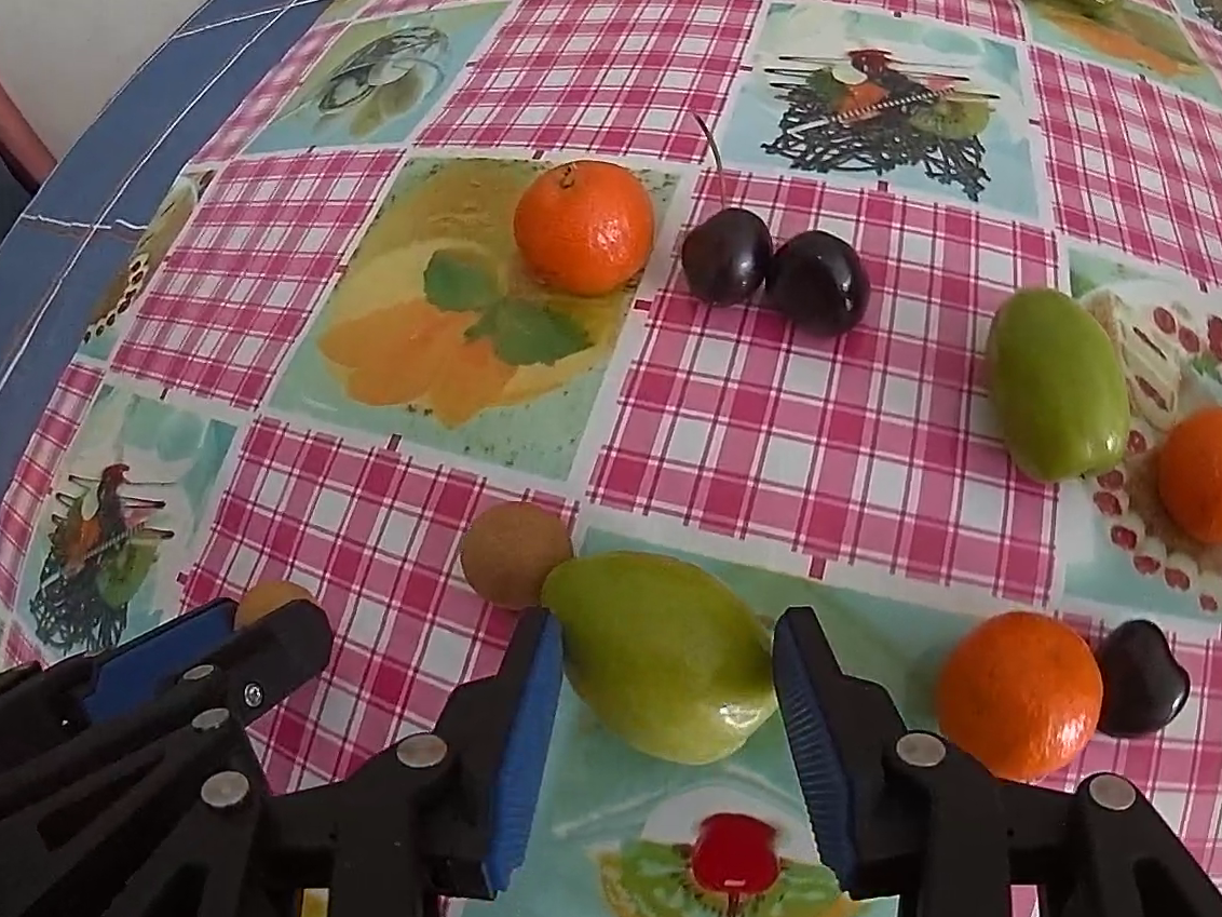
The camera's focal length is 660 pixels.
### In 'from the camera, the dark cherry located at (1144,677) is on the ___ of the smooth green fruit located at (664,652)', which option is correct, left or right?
right

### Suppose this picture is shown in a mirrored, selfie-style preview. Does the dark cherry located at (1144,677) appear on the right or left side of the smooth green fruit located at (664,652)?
left

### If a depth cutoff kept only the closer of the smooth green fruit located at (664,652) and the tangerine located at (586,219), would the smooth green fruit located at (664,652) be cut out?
no

